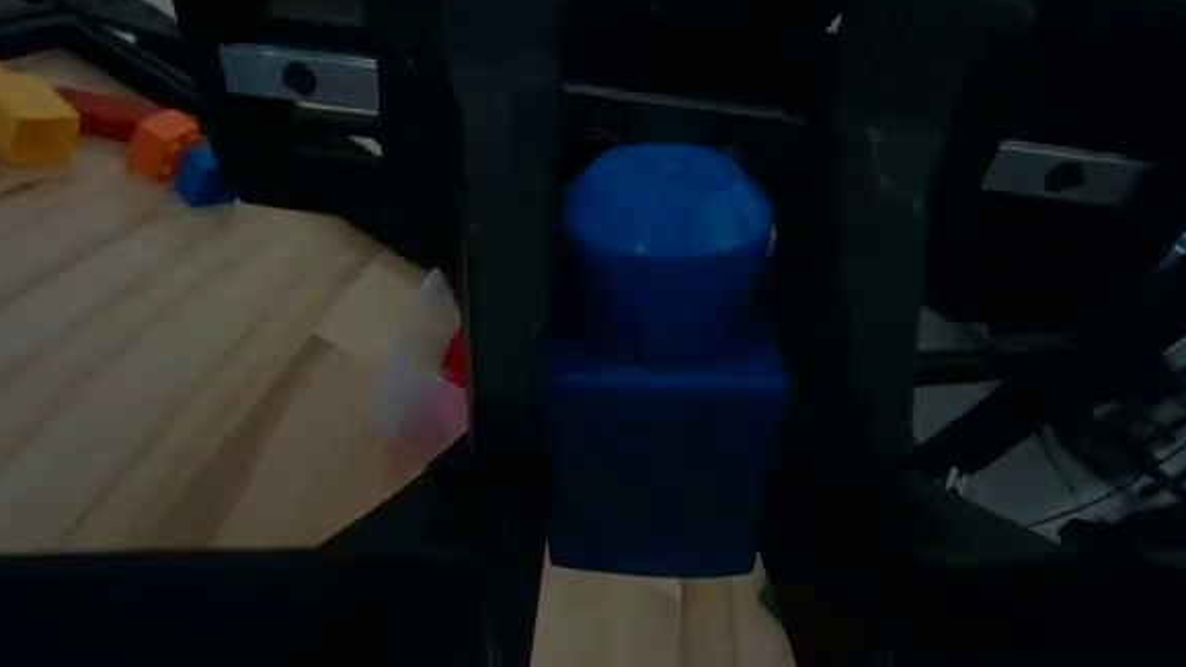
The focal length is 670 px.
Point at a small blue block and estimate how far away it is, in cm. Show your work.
Location: (200, 185)
Edges: (185, 154), (210, 203)
Size in pixels = sqrt((210 - 185)^2 + (203 - 154)^2) = 55 px
True size ≈ 3.2 cm
Depth = focal length * true size / size in pixels = 670 * 3.2 / 55 = 39.0 cm
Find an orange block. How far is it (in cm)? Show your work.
Location: (167, 132)
Edges: (139, 174), (183, 114)
Size in pixels = sqrt((183 - 139)^2 + (174 - 114)^2) = 74 px
True size ≈ 4.6 cm
Depth = focal length * true size / size in pixels = 670 * 4.6 / 74 = 41.6 cm
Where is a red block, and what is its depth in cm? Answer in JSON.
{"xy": [113, 113], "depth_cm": 40.9}
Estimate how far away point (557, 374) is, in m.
0.08
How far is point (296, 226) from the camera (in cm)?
45.5
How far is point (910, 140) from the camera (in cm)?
8.9
